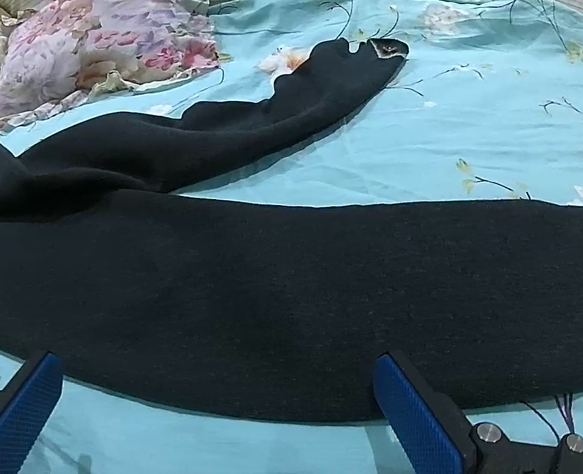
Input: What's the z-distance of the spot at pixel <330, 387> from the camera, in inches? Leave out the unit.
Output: 5.2
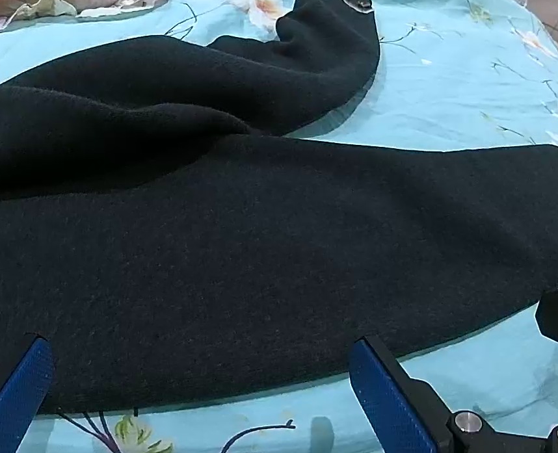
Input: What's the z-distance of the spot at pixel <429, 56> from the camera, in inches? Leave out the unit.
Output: 15.5
